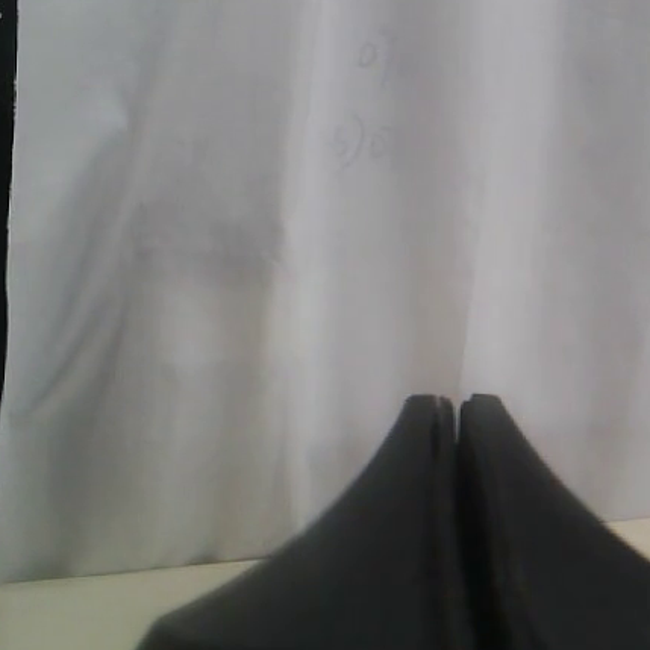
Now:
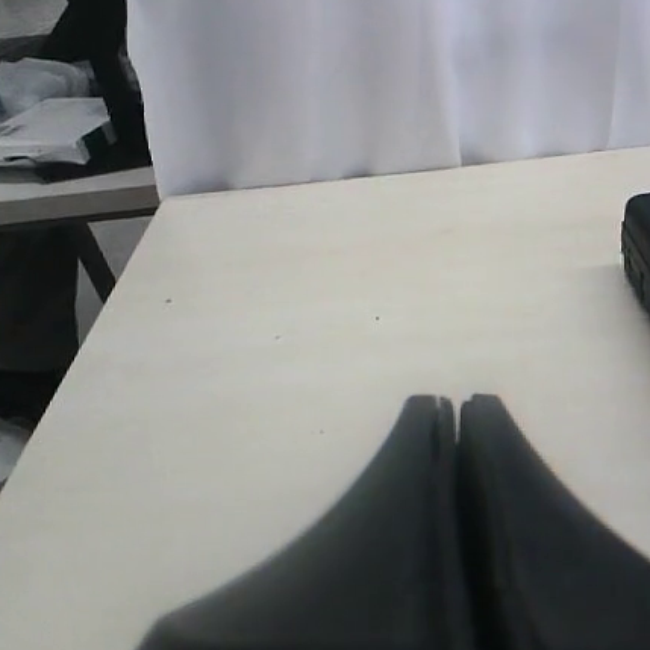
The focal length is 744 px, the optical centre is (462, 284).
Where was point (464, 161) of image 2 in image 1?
hidden
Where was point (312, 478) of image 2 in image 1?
out of view
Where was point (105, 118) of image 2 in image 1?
out of view
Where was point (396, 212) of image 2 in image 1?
hidden
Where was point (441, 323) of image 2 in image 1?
out of view
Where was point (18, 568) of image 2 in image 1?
out of view
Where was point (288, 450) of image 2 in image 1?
out of view
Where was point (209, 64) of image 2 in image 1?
[68, 470]
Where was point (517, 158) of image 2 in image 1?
hidden
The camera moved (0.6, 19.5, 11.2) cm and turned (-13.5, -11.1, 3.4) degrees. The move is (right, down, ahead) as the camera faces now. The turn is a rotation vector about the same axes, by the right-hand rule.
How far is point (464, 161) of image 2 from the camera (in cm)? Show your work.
Match in image 1: hidden, so can't triangulate
Depth by eye: about 69.3 cm
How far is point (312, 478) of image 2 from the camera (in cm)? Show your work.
Match in image 1: out of view, so can't triangulate
Depth by eye: about 37.1 cm
